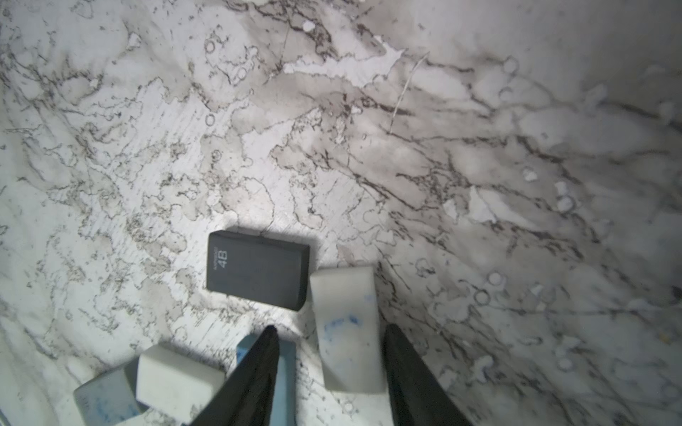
Cropping slivers off the image's lower edge, which object is lost sooner, the blue eraser seen at <282, 380> or the black eraser seen at <256, 268>?
The blue eraser.
In top-left-origin pixel coordinates, is the y of the blue eraser seen at <282, 380> minus the y of the black eraser seen at <256, 268> positive or negative?
Positive.
